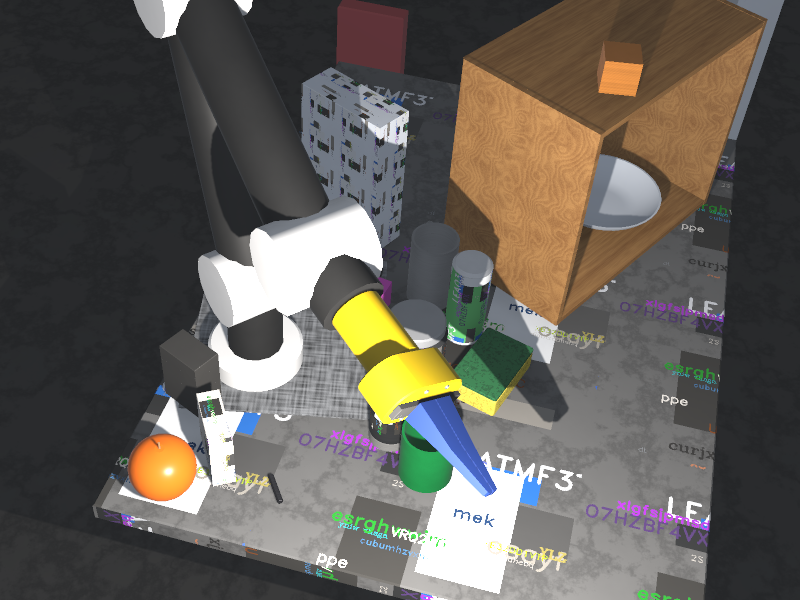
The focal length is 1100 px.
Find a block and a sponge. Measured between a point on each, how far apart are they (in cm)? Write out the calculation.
Block: pixel (619, 68), depth ≈ 132.8 cm
Sponge: pixel (492, 370), depth ≈ 141.1 cm
Gap across the image ≈ 39.8 cm
Depth gap = 141.1 - 132.8 = 8.3 cm
Straight-line distance = sqrt(gap across the image^2 + depth gap^2) = sqrt(39.8^2 + 8.3^2) = 40.7 cm
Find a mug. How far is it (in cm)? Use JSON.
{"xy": [431, 266], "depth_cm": 146.9}
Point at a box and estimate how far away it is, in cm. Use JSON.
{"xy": [189, 369], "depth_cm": 131.1}
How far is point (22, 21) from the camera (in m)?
3.490
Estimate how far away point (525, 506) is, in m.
1.309
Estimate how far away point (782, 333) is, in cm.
271.0
